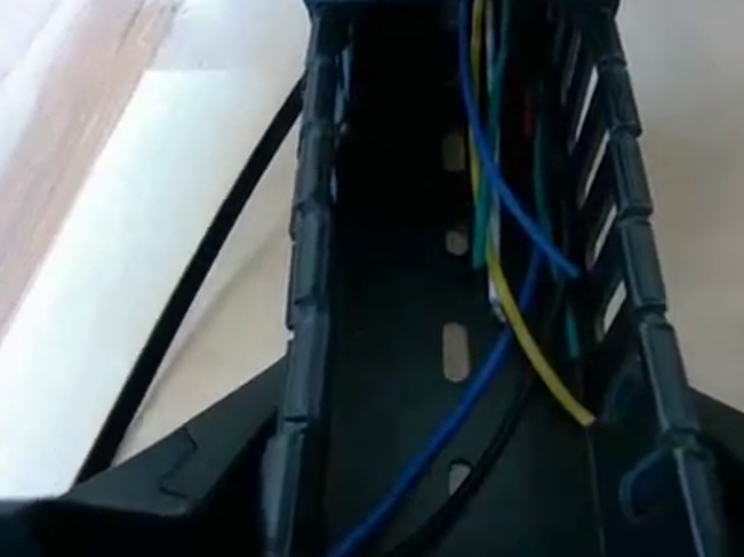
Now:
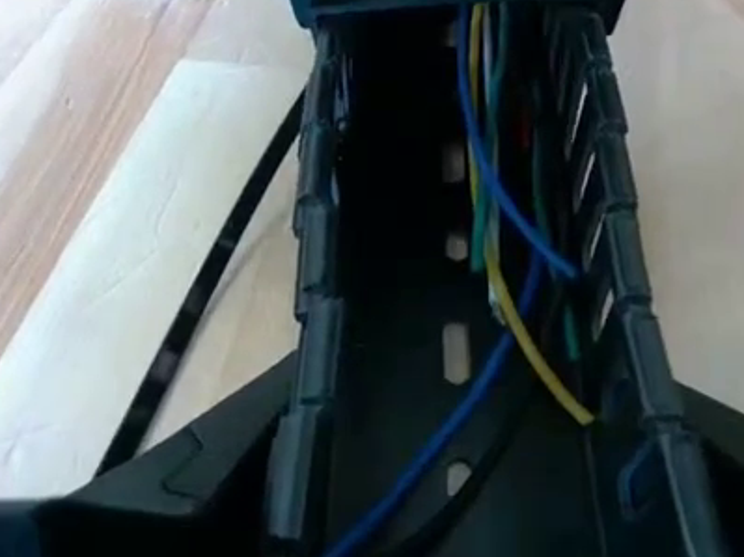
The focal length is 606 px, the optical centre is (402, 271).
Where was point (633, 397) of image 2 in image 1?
on the gripper
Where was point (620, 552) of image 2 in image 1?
on the gripper
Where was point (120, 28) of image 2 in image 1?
[95, 43]
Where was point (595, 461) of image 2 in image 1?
on the gripper
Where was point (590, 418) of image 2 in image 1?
on the gripper
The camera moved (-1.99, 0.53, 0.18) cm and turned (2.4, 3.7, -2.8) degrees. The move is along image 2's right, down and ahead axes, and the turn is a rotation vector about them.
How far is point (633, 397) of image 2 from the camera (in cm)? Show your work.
In image 1: it moves with the camera, so can't triangulate
Depth ~ 8.8 cm
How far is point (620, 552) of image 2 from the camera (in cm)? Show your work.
In image 1: it moves with the camera, so can't triangulate
Depth ~ 9.3 cm
